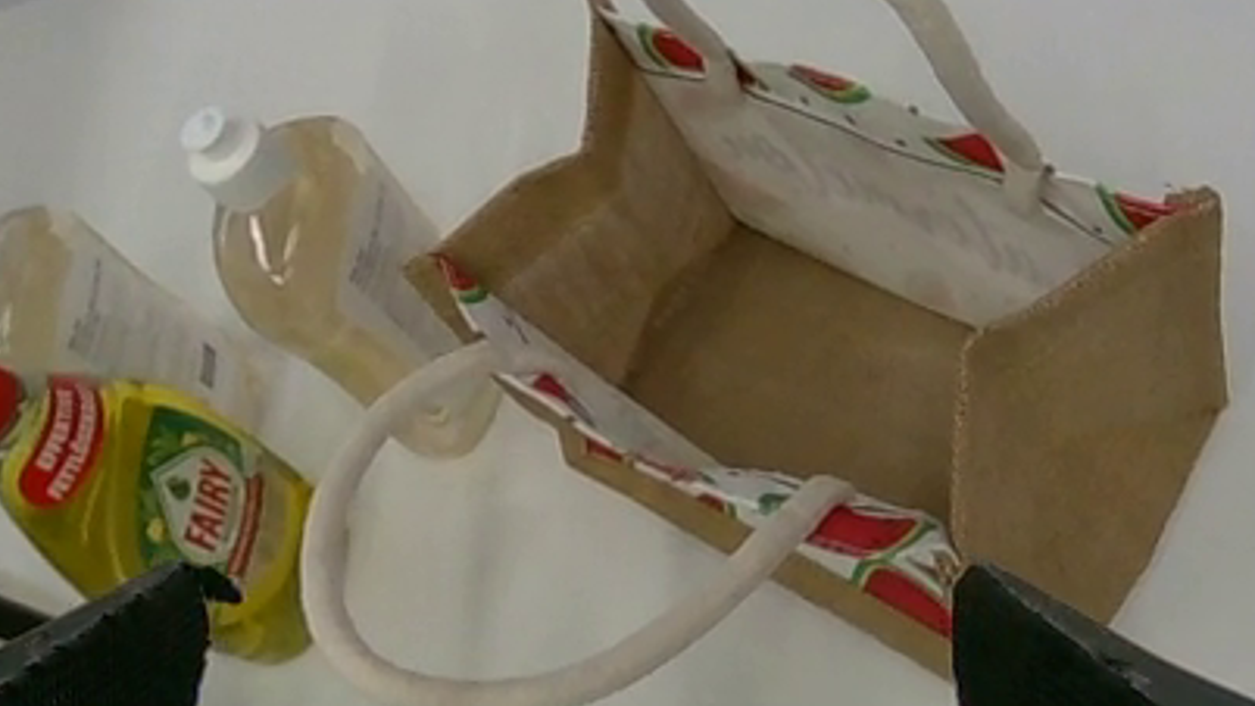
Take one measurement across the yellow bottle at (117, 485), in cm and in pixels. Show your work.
Real span: about 8.1 cm
Opposite edges: (76, 587), (158, 385)
Span in pixels = sqrt((158 - 76)^2 + (587 - 385)^2) = 218 px
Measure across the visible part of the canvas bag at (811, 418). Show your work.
Real span: about 25.1 cm
Opposite edges: (465, 222), (1122, 595)
Span in pixels = sqrt((1122 - 465)^2 + (595 - 222)^2) = 755 px
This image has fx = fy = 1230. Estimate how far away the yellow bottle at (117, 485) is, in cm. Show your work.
Depth = focal length * real span / span in pixels = 1230 * 8.1 / 218 = 45.7 cm
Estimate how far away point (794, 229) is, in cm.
49.5
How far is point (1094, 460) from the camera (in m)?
0.388
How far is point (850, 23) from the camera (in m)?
0.573
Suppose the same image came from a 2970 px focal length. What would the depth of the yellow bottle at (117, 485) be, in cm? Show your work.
Depth = focal length * real span / span in pixels = 2970 * 8.1 / 218 = 110.4 cm
